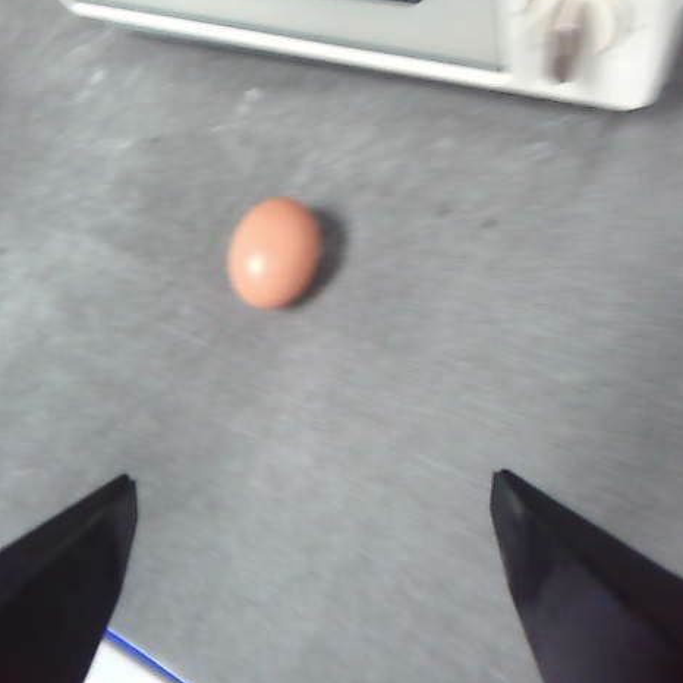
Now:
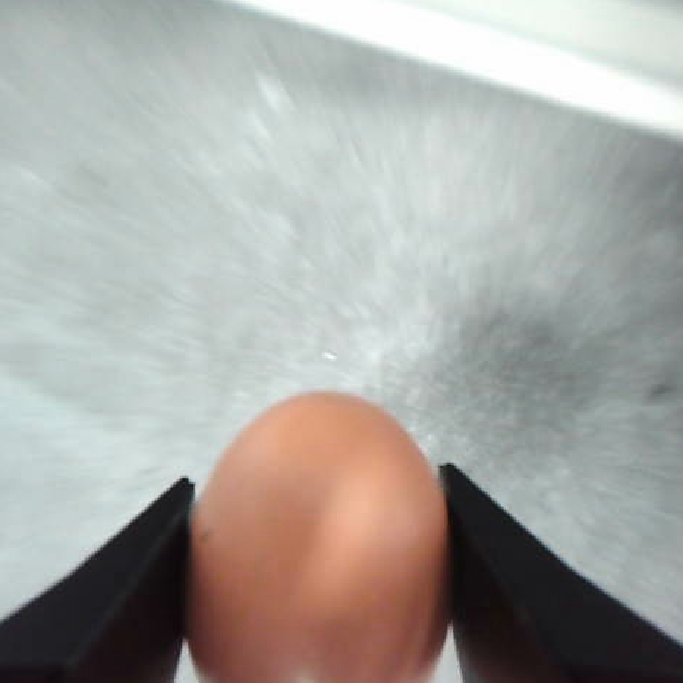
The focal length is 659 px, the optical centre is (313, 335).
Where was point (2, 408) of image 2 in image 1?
[91, 259]
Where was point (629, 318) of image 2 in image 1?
[425, 181]
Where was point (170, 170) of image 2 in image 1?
[196, 133]
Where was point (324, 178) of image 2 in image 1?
[276, 129]
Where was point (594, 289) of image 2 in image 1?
[408, 169]
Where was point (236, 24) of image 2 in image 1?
[236, 62]
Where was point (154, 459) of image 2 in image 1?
[174, 276]
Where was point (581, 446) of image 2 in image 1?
[399, 244]
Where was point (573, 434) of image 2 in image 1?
[396, 239]
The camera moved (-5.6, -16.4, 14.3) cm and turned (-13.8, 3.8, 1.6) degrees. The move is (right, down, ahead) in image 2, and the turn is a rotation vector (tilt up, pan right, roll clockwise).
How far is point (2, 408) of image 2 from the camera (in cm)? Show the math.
Same point in image 1: (91, 259)
Lens distortion: small
Corrected for the turn = (91, 259) rotated by (13.8, -3.8, -1.6) degrees = (21, 93)
Shift in y = 93 - 408 = -315 px
Pixels from centre = 93 - 335 = -242 px
Depth = (focal length * move down - pixels from centre * move ahead) / shift = (659 * (-16.4) - (-242) * 14.3) / (-315) = (-10807.6 - (-3460.6)) / (-315) = -7347 / (-315) = 23.3 cm
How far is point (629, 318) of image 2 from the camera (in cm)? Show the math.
Same point in image 1: (425, 181)
Lens distortion: small
Corrected for the turn = (425, 181) rotated by (13.8, -3.8, -1.6) degrees = (381, -1)
Shift in y = -1 - 318 = -319 px
Pixels from centre = -1 - 335 = -336 px
Depth = (focal length * move down - pixels from centre * move ahead) / shift = (659 * (-16.4) - (-336) * 14.3) / (-319) = (-10807.6 - (-4804.8)) / (-319) = -6002.8 / (-319) = 18.8 cm
